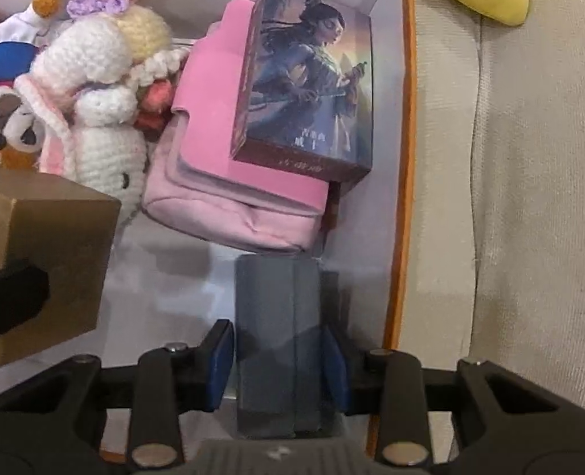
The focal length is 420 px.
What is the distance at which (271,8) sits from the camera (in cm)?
17.1

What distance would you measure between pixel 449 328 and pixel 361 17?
20.0 centimetres

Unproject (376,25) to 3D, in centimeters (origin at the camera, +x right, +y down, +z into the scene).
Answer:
(3.9, -9.7, 17.6)

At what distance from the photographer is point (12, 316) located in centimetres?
10.3

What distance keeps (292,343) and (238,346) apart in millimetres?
17

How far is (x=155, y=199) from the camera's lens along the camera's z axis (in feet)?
0.649

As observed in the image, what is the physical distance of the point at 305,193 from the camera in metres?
0.190

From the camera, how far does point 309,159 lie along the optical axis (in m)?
0.172

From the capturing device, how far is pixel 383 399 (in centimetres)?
7.6

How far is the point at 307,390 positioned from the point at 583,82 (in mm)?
244

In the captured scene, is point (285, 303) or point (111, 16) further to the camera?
point (111, 16)

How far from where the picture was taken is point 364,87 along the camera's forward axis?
7.10 inches

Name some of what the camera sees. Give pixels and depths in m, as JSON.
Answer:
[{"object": "picture box", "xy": [309, 81], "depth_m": 0.172}, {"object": "orange box", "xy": [403, 166], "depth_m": 0.140}, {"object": "grey block", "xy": [280, 348], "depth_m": 0.129}, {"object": "pink pouch", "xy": [232, 189], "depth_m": 0.192}]

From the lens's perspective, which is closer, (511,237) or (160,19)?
(160,19)

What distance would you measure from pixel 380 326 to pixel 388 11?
128 millimetres

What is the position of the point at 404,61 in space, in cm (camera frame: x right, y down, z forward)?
(4.1, -6.4, 14.3)

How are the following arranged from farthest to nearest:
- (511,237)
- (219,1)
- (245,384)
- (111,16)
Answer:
1. (511,237)
2. (219,1)
3. (111,16)
4. (245,384)

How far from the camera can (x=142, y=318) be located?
224mm
